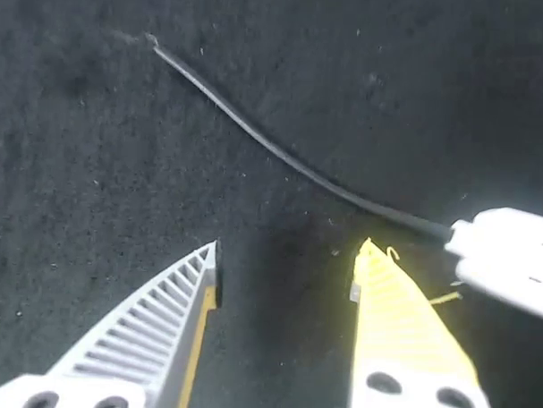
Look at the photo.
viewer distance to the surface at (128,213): 15.1 centimeters.
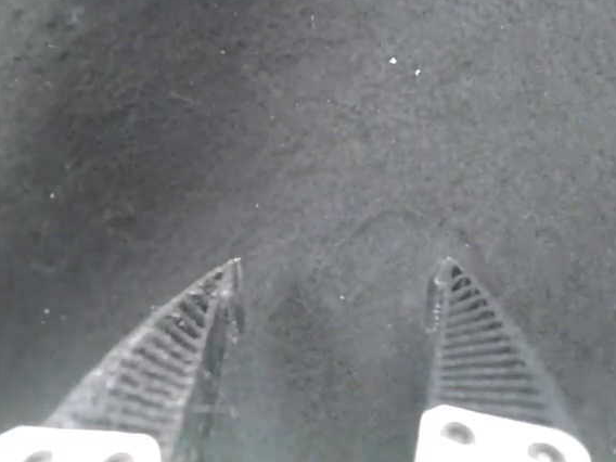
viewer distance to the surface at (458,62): 15.9 centimeters.
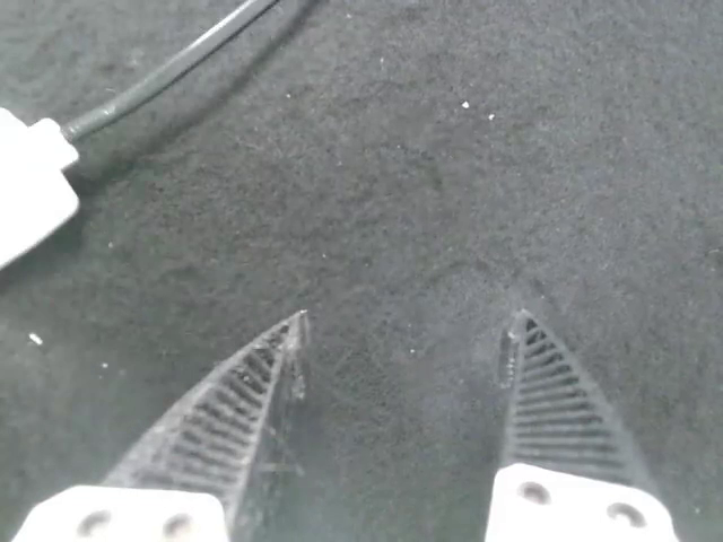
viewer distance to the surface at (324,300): 14.5 centimeters.
